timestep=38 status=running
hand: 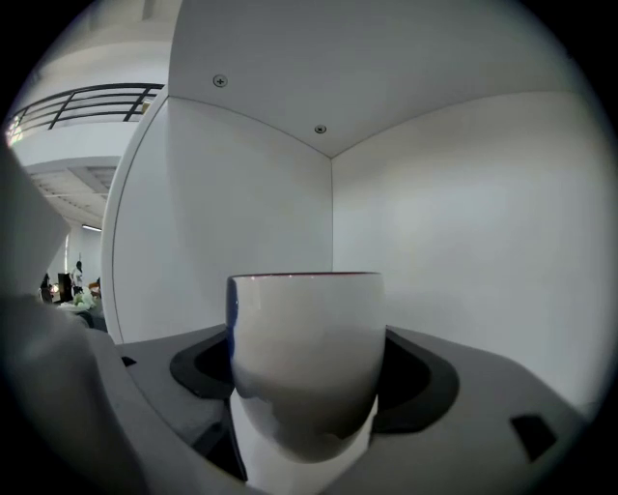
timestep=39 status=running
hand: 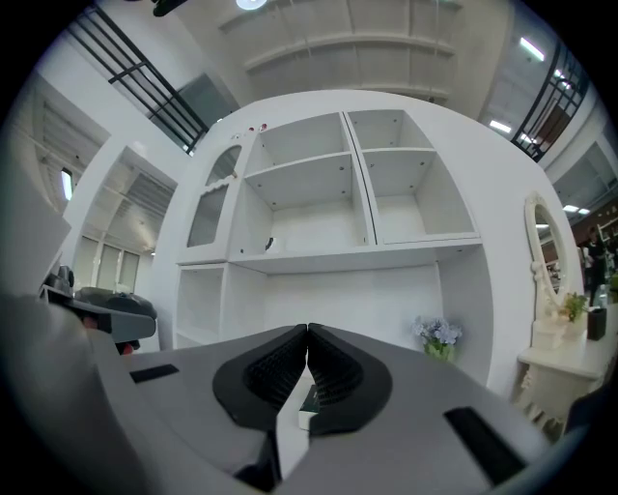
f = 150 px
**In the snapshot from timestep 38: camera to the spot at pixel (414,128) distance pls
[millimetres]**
120

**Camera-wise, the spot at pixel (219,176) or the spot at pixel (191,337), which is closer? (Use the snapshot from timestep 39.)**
spot at pixel (191,337)

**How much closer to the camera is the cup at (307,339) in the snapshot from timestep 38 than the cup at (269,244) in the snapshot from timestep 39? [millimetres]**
456

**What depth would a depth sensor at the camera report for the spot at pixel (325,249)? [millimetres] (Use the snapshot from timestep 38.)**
208

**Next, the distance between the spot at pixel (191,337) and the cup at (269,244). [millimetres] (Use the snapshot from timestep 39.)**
421

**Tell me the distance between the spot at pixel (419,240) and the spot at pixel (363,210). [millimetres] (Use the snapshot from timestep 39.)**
153

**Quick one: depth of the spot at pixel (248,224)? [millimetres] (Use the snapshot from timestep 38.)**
140

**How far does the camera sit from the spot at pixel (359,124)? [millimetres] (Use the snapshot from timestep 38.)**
144

